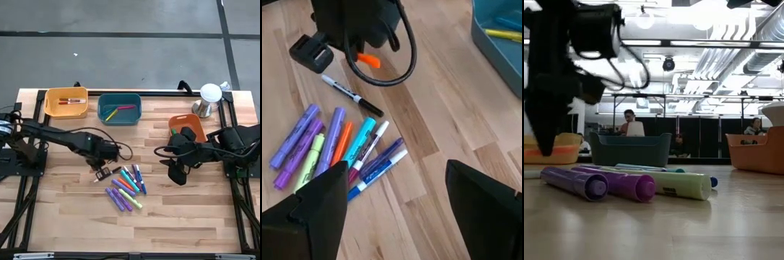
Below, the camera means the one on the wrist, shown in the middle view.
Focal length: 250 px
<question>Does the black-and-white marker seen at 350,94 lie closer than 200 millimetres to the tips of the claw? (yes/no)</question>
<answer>No.</answer>
